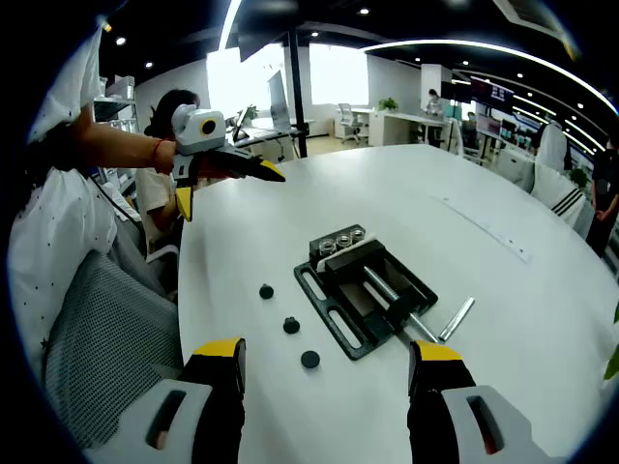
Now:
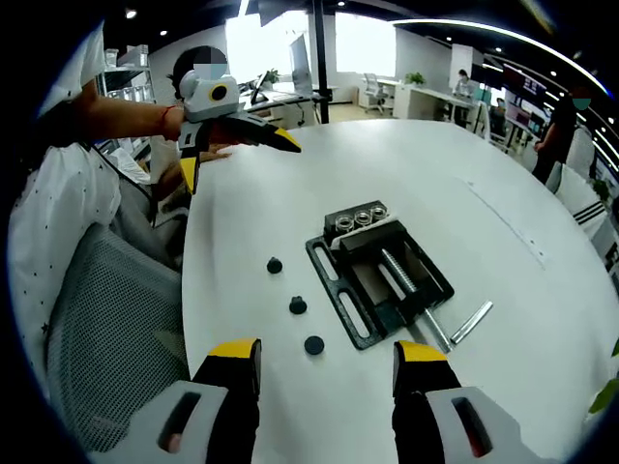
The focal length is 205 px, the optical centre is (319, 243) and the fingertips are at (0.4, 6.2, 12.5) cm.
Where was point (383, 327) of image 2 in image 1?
[373, 335]
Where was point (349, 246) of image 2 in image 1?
[334, 267]
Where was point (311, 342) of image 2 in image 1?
[307, 357]
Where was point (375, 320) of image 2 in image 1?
[365, 331]
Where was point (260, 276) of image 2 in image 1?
[253, 302]
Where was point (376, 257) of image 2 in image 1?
[361, 277]
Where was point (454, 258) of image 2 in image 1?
[433, 268]
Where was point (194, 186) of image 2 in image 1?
[191, 213]
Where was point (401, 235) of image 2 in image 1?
[381, 253]
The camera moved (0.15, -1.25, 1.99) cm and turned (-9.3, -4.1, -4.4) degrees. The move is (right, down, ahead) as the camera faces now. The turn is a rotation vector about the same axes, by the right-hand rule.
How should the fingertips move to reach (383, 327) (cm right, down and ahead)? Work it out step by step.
Same point in image 1: (373, 335)
Lens distortion: too large to triangulate
Depth ≈ 17.9 cm
Right of the camera ≈ 6.1 cm
Down from the camera ≈ 8.0 cm
From the fingertips = (right, down, depth) − fingertips = (6.1, 8.0, 17.9) − (0.4, 6.2, 12.5) = (5.7, 1.8, 5.4) cm
Between the fingers? no
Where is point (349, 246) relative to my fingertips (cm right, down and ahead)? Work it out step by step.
Same point in image 1: (334, 267)
Lens distortion: small
Without the rotation = (334, 267) rotated by (9.3, 4.1, 4.4) degrees = (348, 235)
Disparity in y = 235 − 246 = -11 px
Pixels from centre = 235 − 243 = -8 px
Depth = (focal length × move down − pixels from centre × move ahead) / disparity = (205 × (-1.25) − (-8) × 1.99) / (-11) = (-256.25 − (-15.92)) / (-11) = -240.33 / (-11) = 21.8 cm
Right of the camera = (x − centre x) × depth / focal length = (349 − 319) × 21.8 / 205 = 3.2 cm
Down from the camera = (y − centre y) × depth / focal length = (246 − 243) × 21.8 / 205 = 0.3 cm
From the fingertips = (right, down, depth) − fingertips = (3.2, 0.3, 21.8) − (0.4, 6.2, 12.5) = (2.8, -5.9, 9.3) cm
Between the fingers? no
